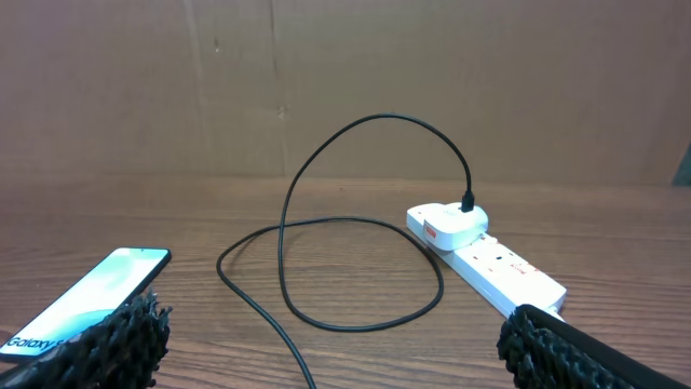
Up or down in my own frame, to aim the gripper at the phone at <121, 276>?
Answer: down
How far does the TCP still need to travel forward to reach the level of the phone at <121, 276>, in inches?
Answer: 9.4in
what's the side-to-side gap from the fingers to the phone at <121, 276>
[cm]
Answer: 24.7cm to the left
